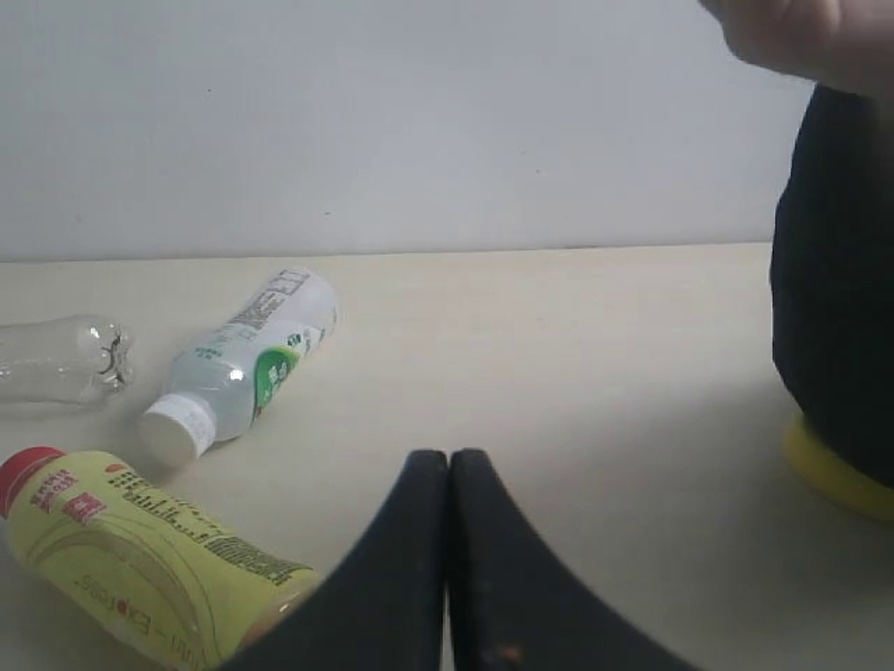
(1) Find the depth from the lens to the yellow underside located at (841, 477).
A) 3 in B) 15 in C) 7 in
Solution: B
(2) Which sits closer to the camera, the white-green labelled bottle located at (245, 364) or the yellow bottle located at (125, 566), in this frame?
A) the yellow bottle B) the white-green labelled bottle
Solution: A
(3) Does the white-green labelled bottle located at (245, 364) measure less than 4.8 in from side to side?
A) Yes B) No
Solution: A
